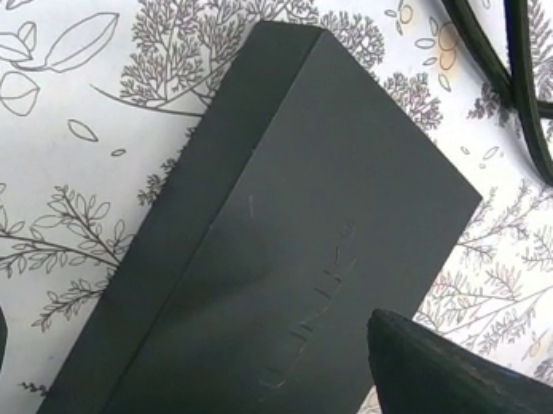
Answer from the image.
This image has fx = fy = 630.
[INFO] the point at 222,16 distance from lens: 6.4 in.
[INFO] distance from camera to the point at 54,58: 5.3 in.
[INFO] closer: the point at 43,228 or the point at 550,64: The point at 43,228.
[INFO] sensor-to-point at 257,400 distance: 7.0 in.
